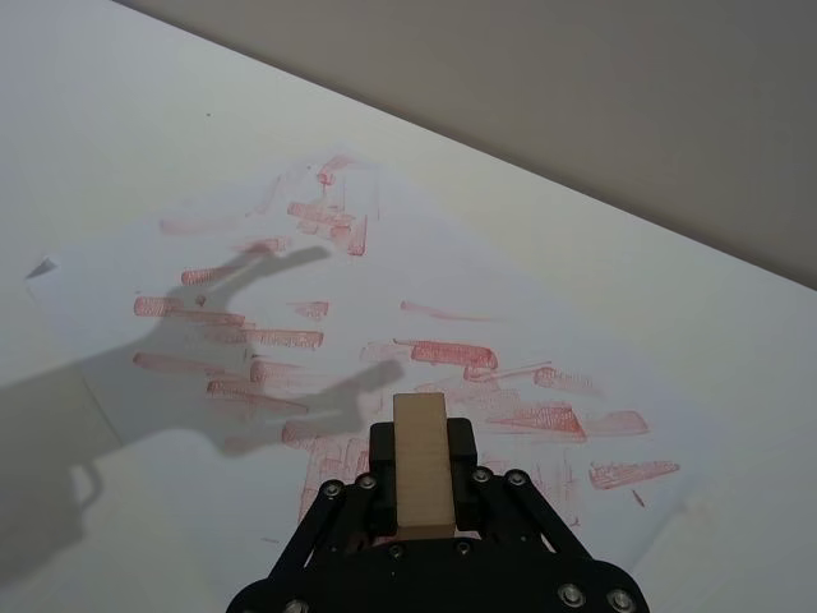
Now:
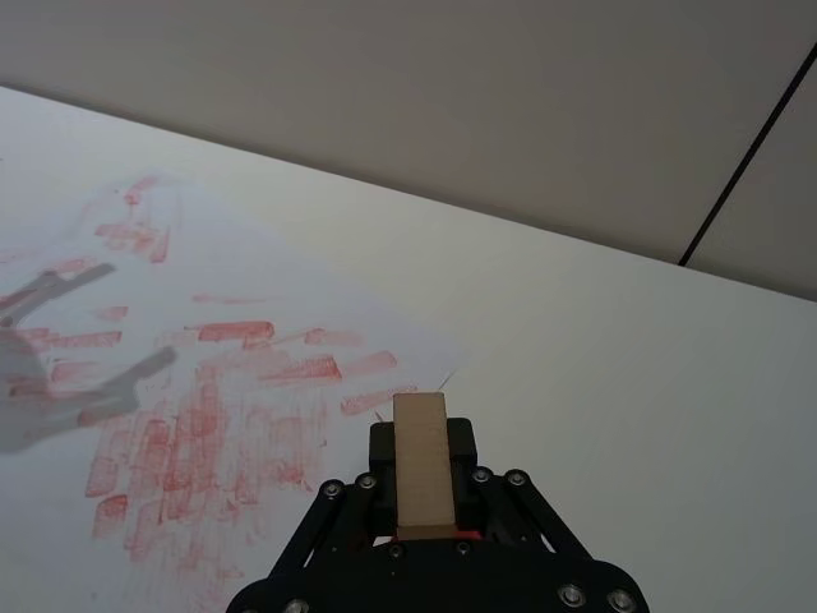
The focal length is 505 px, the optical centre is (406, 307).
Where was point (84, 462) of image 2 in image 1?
[292, 494]
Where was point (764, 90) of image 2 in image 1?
out of view
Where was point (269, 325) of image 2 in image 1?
[490, 353]
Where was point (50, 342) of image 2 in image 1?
[246, 333]
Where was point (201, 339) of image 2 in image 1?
[414, 358]
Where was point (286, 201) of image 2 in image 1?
[493, 204]
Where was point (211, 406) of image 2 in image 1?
hidden
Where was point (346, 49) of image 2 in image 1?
[608, 36]
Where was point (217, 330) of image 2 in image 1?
[432, 349]
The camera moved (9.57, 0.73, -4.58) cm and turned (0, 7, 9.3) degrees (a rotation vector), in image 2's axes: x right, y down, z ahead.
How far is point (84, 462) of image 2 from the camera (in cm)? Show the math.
In image 1: (292, 494)
Lens distortion: small
Without the rotation = (292, 494) rotated by (0, -7, -9.3) degrees = (259, 522)
Disparity in x = 259 − 84 = 175 px
Pixels from centre = 259 − 406 = -147 px
Depth = (focal length × move right − pixels from centre × move ahead) ÷ disparity = (505 × 9.57 − (-147) × (-4.58)) ÷ 175 = (4832.85 − 673.26) ÷ 175 = 4159.59 ÷ 175 = 23.8 cm
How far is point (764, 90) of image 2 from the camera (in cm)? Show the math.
In image 1: out of view, so can't triangulate
Depth by eye ≈ 27.0 cm
